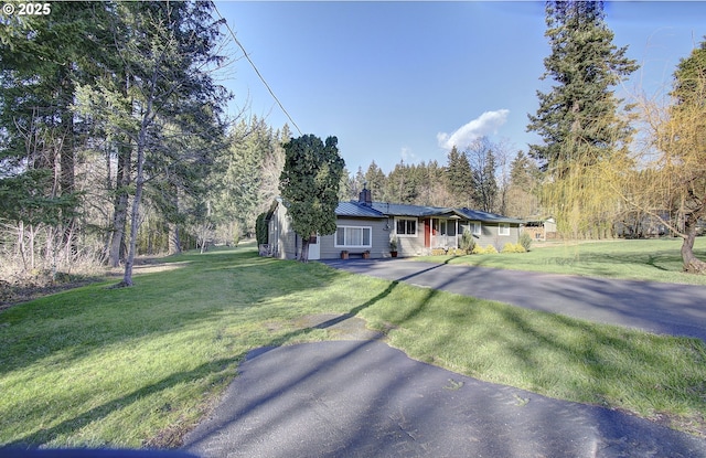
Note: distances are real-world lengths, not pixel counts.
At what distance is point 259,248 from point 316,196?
36.9 ft

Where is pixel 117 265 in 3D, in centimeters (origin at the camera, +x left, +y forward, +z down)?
(1109, 1512, 171)

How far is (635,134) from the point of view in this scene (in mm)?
9055

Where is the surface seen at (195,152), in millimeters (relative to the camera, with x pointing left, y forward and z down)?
(5433, 11102, -2631)

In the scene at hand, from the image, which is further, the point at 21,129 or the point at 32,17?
the point at 21,129

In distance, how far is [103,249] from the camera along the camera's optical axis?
14883 mm

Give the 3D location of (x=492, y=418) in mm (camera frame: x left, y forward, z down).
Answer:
(-1215, 2797, 1652)

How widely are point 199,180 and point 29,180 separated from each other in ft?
32.9

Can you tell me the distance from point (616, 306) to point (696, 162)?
208 inches

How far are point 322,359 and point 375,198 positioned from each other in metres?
61.0

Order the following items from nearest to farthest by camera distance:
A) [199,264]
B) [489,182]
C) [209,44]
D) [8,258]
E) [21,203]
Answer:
1. [21,203]
2. [8,258]
3. [209,44]
4. [199,264]
5. [489,182]

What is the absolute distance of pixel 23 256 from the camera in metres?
9.75

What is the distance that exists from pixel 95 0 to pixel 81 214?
19.6 ft

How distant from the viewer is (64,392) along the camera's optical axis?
319 centimetres

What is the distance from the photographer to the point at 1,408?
290 cm

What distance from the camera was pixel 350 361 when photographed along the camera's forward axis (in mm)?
4191

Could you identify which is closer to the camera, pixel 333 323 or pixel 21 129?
pixel 333 323

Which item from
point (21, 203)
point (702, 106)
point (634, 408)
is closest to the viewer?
point (634, 408)

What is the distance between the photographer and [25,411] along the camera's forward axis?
9.37 feet

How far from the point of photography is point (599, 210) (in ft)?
32.3

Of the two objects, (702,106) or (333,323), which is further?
(702,106)

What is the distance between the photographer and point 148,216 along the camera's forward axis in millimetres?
21688

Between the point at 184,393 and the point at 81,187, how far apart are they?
13.8 metres
